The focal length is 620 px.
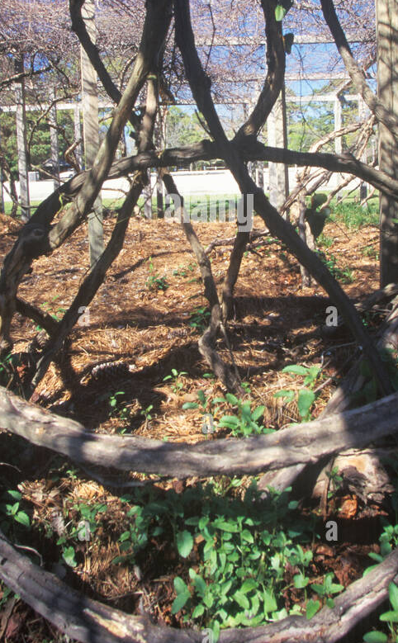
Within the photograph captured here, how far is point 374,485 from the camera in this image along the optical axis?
8.69 ft

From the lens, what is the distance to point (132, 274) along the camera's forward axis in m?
6.14

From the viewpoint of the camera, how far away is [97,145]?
5708 mm

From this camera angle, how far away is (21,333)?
4.56m

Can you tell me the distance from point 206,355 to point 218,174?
65.3ft

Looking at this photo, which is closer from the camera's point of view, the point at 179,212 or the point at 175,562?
the point at 175,562

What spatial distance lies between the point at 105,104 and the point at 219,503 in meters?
11.6

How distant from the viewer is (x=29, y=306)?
3266 mm

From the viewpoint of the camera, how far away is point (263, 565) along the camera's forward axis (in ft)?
8.20

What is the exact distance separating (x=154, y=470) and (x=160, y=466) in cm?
3

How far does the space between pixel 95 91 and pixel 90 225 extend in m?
1.23

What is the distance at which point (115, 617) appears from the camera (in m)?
2.27

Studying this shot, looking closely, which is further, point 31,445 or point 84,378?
point 84,378

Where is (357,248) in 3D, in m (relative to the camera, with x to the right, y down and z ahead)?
(1.60, -0.75, 6.21)

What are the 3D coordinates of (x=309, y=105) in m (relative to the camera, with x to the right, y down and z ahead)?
(3.33, -6.53, 18.11)

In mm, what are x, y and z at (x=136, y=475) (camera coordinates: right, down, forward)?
(-276, 675, 2873)

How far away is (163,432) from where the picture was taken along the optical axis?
3204 mm

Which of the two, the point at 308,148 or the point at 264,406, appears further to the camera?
the point at 308,148

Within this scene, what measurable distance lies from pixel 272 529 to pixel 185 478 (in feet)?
1.38

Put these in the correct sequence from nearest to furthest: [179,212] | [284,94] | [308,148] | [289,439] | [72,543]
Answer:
[289,439] < [72,543] < [179,212] < [308,148] < [284,94]

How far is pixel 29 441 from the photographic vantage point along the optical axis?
9.00 feet

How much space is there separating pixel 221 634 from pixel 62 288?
13.6ft

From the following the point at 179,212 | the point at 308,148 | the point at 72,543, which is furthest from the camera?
the point at 308,148
